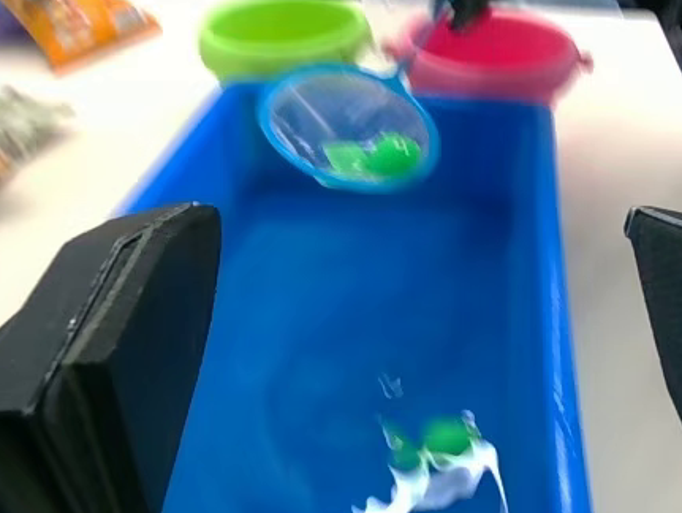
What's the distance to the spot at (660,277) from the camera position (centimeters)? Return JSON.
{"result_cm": 8.8}

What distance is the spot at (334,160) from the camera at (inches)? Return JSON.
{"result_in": 11.8}

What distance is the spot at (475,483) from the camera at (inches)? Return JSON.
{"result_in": 9.3}

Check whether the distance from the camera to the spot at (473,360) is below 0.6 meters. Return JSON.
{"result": true}

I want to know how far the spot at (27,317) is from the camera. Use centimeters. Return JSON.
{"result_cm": 6.4}

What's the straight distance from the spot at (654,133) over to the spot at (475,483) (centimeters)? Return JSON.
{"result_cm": 36.6}

